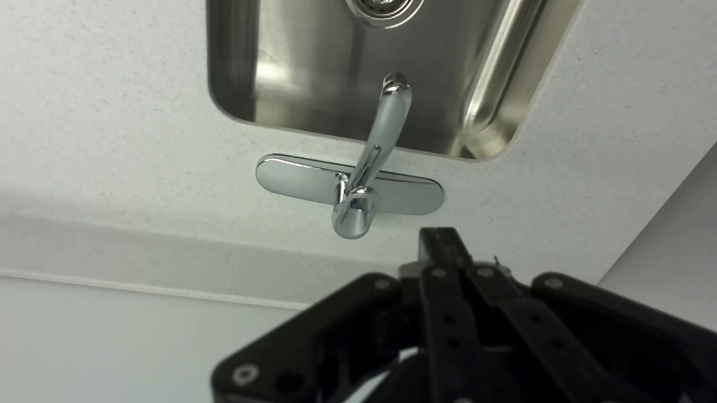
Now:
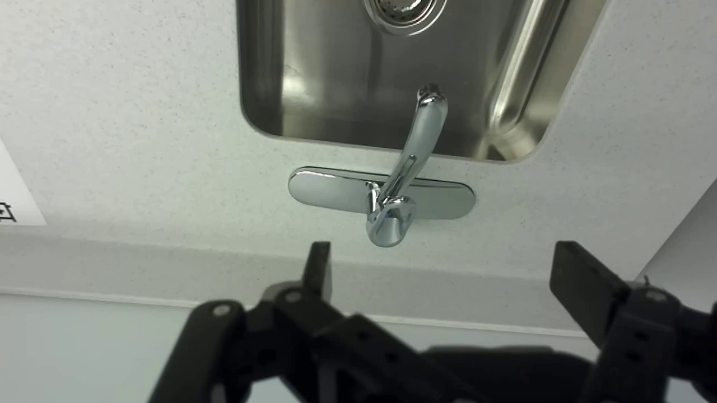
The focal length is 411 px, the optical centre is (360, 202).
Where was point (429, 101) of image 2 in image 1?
[393, 89]
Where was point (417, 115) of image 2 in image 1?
[381, 104]
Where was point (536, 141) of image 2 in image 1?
[507, 141]
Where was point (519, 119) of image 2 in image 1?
[492, 119]
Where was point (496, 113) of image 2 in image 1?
[470, 112]
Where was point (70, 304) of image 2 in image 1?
[20, 284]
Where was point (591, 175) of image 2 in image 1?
[558, 178]
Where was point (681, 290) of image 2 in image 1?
[641, 296]
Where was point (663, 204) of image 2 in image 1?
[626, 210]
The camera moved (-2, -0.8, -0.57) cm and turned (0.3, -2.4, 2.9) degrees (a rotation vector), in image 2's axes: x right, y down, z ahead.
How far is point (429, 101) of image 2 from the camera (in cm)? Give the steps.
In image 1: (393, 89)
Lens distortion: small
With the camera's turn undone = (393, 89) rotated by (-0.3, 2.4, -2.9) degrees = (405, 89)
Disparity in x = 405 - 429 = -24 px
Pixels from centre = 405 - 360 = 45 px
Depth = (focal length * move right - pixels from centre * move ahead) / disparity = (411 * (-2) - 45 * (-0.57)) / (-24) = (-822 - (-25.65)) / (-24) = -796.35 / (-24) = 33.2 cm
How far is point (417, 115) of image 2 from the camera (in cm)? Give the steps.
In image 1: (381, 104)
Lens distortion: small
With the camera's turn undone = (381, 104) rotated by (-0.3, 2.4, -2.9) degrees = (393, 105)
Disparity in x = 393 - 417 = -24 px
Pixels from centre = 393 - 360 = 33 px
Depth = (focal length * move right - pixels from centre * move ahead) / disparity = (411 * (-2) - 33 * (-0.57)) / (-24) = (-822 - (-18.81)) / (-24) = -803.19 / (-24) = 33.5 cm
